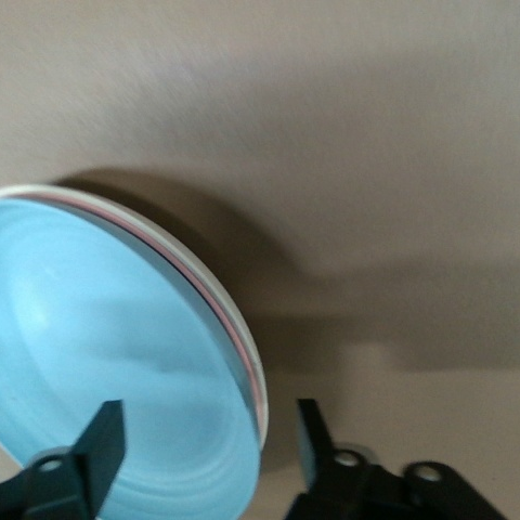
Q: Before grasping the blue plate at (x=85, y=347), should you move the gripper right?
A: no
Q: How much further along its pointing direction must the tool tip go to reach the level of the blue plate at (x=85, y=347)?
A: 44 millimetres
